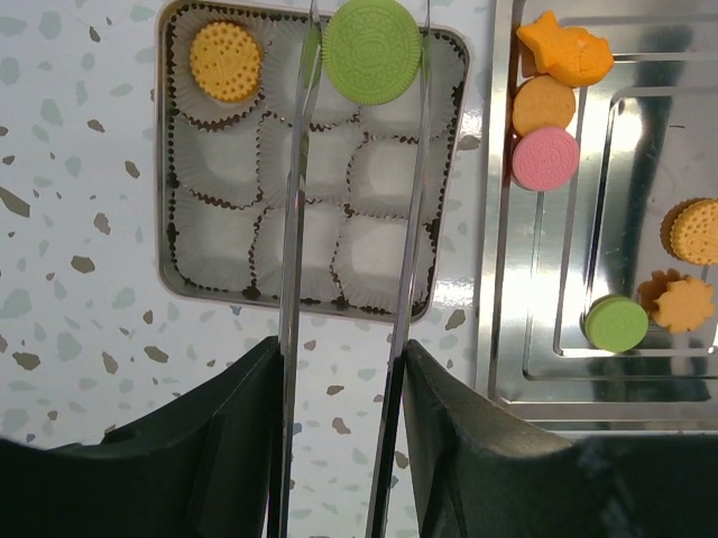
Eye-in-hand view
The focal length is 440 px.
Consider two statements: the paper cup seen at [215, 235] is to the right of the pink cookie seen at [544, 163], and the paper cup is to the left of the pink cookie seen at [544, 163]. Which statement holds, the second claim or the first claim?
the second claim
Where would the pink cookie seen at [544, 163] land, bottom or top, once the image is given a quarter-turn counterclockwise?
top
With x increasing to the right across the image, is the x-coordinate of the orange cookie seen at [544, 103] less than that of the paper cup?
no
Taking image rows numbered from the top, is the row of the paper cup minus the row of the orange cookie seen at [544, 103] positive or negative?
positive
